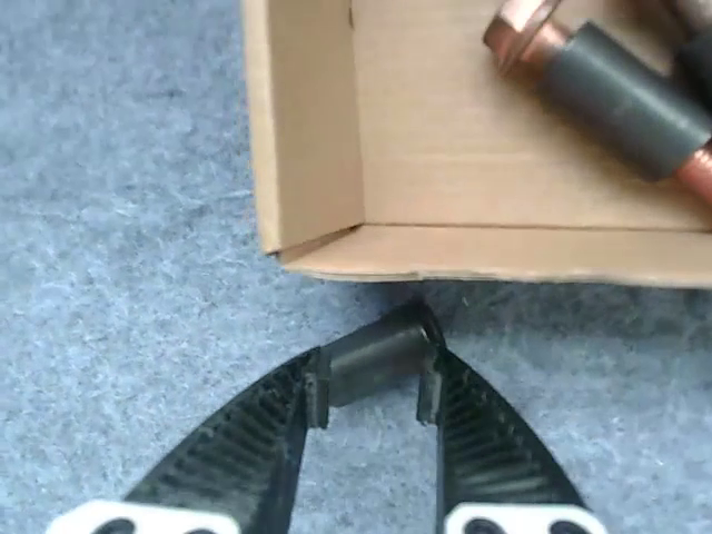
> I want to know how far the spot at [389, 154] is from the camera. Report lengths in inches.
I'd estimate 5.2 inches.
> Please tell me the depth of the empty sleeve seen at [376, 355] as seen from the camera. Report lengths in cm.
I'd say 13.2 centimeters.
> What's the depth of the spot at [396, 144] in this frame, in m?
It's about 0.132 meters away.
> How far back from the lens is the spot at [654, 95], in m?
0.102 meters or so.
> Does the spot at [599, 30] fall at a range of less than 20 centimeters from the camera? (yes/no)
yes
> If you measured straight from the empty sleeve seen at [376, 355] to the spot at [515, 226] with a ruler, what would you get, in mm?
About 49 millimeters.
